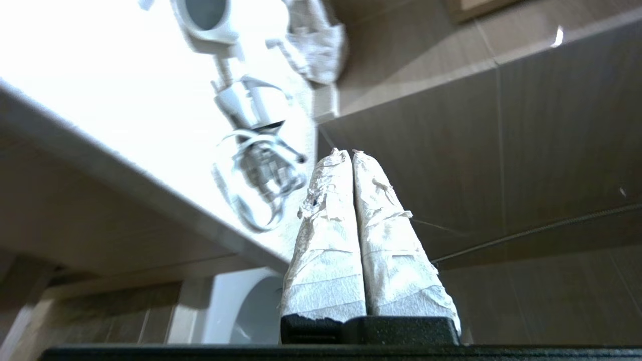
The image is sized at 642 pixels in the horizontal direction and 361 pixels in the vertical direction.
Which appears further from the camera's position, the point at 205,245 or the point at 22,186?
the point at 205,245

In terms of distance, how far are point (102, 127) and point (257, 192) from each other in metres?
0.183

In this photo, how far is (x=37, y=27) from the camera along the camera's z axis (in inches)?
7.88

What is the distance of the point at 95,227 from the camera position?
349 mm

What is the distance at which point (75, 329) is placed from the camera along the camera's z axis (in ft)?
1.948

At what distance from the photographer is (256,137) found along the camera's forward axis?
1.253ft

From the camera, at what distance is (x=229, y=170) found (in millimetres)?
340

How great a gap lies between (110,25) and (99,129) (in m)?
0.091

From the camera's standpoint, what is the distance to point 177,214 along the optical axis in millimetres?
301

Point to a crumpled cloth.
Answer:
[313, 40]

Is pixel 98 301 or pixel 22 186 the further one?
pixel 98 301

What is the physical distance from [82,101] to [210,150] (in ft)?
0.395

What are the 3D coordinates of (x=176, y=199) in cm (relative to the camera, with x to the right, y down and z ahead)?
(-12.6, 1.6, 27.9)

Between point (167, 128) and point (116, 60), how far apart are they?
2.42 inches

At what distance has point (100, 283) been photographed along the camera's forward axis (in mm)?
535

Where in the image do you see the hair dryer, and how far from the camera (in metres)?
[246, 105], 0.372 metres

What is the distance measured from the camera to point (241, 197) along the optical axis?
0.351m

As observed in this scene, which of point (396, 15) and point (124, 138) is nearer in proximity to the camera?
point (124, 138)

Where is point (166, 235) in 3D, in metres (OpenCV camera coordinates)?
(-0.176, 0.061, 0.365)
